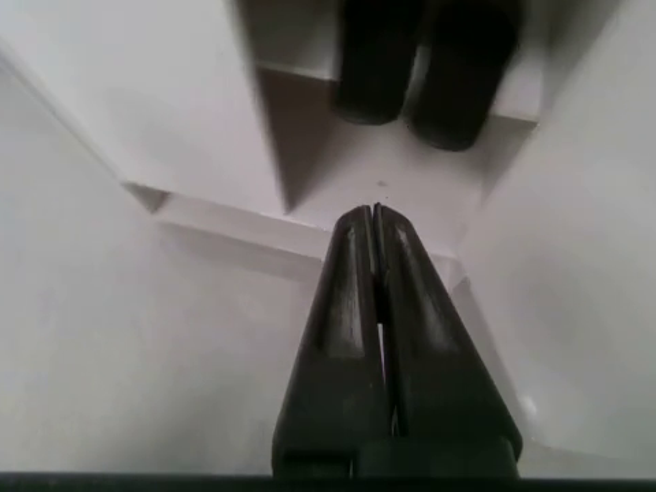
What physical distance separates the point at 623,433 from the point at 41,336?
0.863m

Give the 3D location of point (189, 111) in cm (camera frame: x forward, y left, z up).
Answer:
(49.5, 15.3, 14.8)

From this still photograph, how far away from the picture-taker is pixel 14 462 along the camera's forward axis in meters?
0.704

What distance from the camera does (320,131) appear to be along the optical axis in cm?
73.4

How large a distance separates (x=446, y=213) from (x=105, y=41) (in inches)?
19.06

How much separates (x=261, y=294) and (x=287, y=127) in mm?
296

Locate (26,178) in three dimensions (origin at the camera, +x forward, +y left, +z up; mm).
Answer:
(909, 604, 136)

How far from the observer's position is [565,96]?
34.2 centimetres

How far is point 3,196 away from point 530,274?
3.171ft

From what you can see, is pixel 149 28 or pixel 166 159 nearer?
pixel 149 28

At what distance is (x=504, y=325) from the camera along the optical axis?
0.549 metres

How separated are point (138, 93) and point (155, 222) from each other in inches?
16.35

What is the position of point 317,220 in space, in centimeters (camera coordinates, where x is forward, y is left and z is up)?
(68.1, 1.6, 3.9)

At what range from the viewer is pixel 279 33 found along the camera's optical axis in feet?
1.659

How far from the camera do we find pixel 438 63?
18.45 inches

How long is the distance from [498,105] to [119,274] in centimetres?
69.9

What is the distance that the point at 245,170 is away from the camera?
1.921 feet

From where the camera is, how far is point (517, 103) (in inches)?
18.36

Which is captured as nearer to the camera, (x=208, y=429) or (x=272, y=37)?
(x=272, y=37)

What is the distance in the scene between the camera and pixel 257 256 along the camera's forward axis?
2.744 feet

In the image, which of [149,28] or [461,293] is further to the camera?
[461,293]
